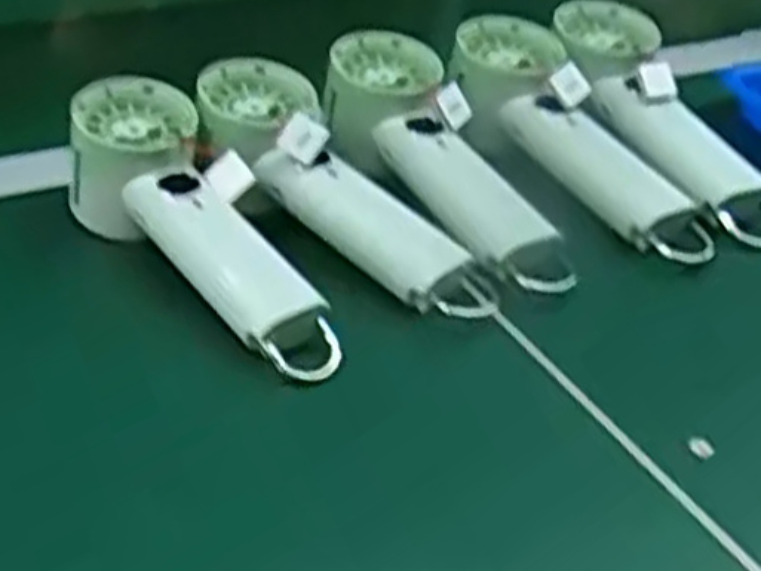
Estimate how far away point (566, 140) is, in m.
0.61
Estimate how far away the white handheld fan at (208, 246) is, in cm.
53.9
